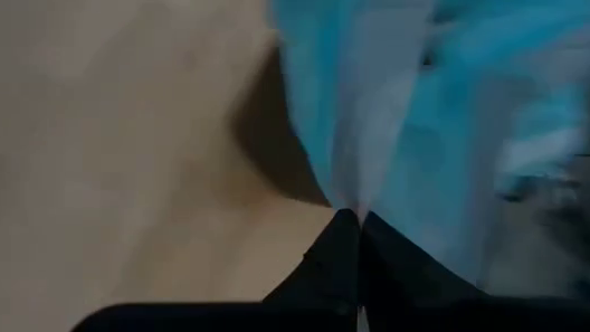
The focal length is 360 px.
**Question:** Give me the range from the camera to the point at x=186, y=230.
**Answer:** Roughly 0.401 m from the viewpoint.

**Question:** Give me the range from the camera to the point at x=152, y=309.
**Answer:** Roughly 0.037 m from the viewpoint.

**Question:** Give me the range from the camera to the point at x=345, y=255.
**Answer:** Roughly 0.073 m from the viewpoint.

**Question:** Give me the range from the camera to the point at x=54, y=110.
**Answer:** Roughly 0.363 m from the viewpoint.

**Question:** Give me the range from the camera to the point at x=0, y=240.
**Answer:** Roughly 0.334 m from the viewpoint.

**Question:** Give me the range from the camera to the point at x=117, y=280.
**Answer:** Roughly 0.368 m from the viewpoint.

